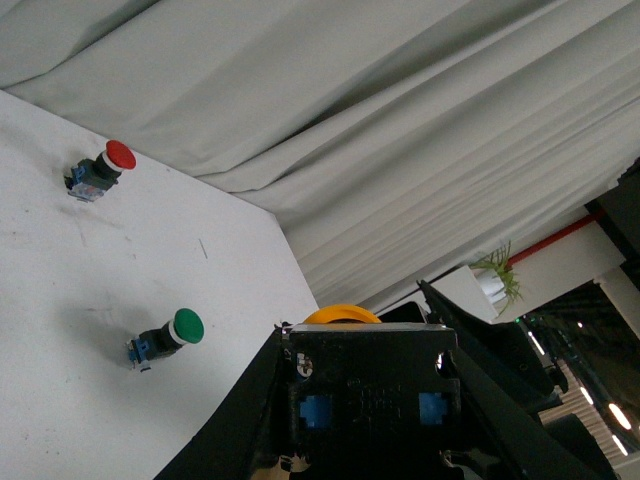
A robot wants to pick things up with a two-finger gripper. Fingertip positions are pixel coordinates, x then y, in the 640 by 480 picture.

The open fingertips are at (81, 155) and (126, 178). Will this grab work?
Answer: Yes

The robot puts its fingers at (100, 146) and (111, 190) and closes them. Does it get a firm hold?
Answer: Yes

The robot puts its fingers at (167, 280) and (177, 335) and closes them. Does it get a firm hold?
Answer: No

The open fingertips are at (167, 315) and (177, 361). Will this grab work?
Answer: Yes

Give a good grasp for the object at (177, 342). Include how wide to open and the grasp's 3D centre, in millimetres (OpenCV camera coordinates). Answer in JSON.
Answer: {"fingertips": [[154, 312], [184, 362]], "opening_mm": 60, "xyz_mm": [-155, 94, 407]}

